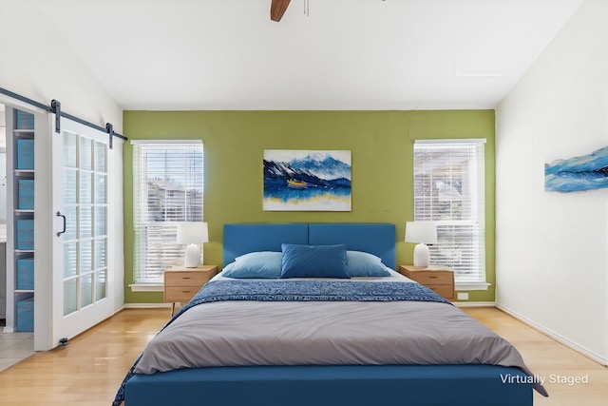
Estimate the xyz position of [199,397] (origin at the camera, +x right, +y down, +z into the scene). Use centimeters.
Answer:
(-54, 100, 212)

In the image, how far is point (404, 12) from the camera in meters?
3.52

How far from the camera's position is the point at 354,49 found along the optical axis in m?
3.94

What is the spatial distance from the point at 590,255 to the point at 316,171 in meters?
2.74

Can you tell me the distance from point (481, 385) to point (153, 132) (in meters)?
4.22

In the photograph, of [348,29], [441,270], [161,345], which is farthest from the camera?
[441,270]

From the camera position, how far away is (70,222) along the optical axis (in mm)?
3764

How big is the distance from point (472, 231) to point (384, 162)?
4.44 ft

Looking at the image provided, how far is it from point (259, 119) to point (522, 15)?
111 inches

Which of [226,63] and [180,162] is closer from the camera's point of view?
[226,63]

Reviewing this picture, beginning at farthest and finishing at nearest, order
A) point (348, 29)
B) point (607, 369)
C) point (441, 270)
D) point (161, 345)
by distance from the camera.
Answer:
point (441, 270) > point (348, 29) > point (607, 369) > point (161, 345)

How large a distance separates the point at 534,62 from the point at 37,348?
5.23 meters

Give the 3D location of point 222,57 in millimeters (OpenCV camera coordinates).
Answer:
(-788, -1411, 4004)

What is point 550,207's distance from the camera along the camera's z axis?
3822mm

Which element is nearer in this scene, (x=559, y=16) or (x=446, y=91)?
(x=559, y=16)

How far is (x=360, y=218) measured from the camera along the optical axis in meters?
4.86

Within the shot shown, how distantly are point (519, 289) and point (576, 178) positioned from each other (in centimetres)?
149

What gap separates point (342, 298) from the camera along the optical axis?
118 inches

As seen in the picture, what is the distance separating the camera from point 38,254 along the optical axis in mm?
3432

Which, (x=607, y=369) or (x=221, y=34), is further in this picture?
(x=221, y=34)

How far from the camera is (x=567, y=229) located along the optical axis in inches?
141

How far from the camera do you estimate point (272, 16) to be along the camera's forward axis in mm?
2684

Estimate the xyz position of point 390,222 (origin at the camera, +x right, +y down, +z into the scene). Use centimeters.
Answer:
(103, 24, 487)
